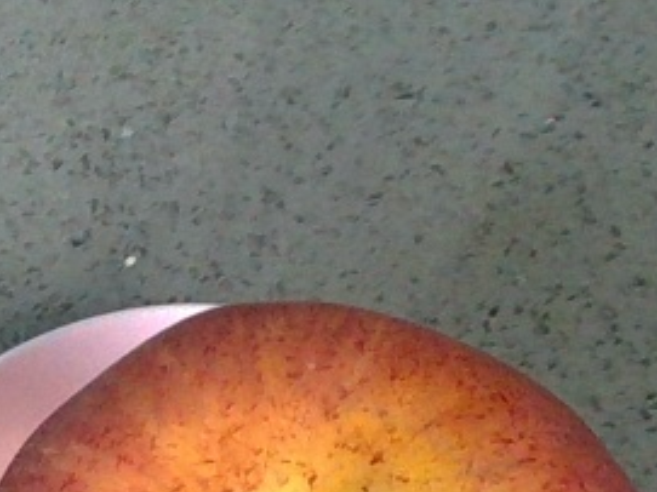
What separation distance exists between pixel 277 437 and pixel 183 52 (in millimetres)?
179

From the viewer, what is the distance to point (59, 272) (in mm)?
208

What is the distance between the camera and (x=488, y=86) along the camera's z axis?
0.262 metres

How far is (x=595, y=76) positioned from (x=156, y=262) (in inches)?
5.18

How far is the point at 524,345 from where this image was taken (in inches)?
8.77

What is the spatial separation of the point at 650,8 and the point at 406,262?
0.386ft

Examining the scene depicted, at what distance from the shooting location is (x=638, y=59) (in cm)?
27.7

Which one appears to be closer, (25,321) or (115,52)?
(25,321)

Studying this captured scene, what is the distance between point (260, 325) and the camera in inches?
3.67

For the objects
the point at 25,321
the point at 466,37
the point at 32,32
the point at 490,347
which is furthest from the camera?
the point at 466,37

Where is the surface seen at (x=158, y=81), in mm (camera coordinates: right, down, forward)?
(-42, -41, 242)

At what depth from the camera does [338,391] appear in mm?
87

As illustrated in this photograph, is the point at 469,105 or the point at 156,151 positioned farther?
the point at 469,105

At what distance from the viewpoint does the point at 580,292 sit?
23.3cm

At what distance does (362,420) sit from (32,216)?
148 mm

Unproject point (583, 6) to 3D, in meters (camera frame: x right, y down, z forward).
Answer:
(0.070, -0.066, 0.284)

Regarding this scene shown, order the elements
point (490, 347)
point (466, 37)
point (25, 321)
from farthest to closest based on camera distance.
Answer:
point (466, 37)
point (490, 347)
point (25, 321)

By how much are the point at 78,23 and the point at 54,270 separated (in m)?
0.073

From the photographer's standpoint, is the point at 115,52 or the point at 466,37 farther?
the point at 466,37

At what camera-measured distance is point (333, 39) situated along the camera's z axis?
260mm

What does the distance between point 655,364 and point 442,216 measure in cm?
5.9

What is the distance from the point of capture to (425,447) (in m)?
0.085

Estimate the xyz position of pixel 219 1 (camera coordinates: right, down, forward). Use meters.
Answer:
(-0.029, -0.064, 0.259)
